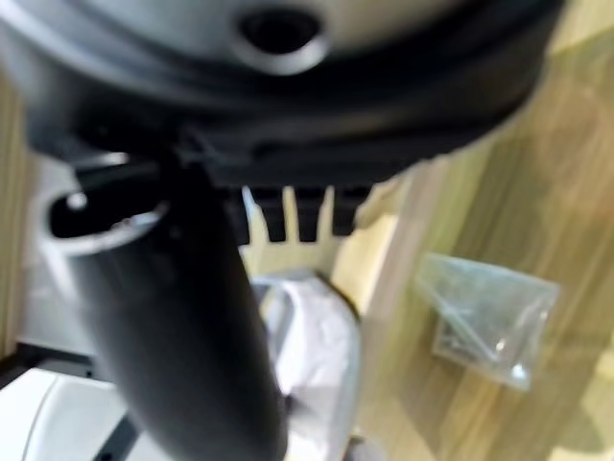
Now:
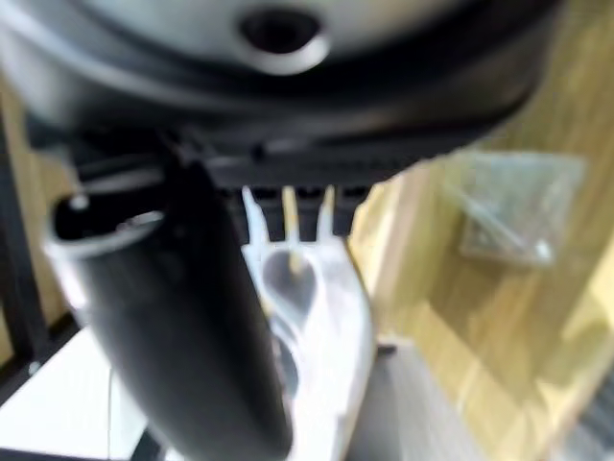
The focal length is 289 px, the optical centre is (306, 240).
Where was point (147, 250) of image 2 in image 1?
on the gripper
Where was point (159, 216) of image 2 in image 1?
on the gripper
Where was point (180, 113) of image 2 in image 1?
on the gripper
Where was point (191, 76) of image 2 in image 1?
on the gripper
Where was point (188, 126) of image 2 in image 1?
on the gripper
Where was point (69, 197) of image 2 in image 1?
on the gripper
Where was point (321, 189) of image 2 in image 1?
on the gripper
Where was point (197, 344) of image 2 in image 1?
on the gripper
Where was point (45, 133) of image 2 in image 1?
on the gripper
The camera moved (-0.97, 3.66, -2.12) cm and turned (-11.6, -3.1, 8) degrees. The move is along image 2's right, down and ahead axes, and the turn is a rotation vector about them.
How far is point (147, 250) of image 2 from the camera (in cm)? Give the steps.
Match in image 1: it moves with the camera, so can't triangulate
Depth ≈ 5.8 cm
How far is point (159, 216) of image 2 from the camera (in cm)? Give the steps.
Match in image 1: it moves with the camera, so can't triangulate
Depth ≈ 6.0 cm
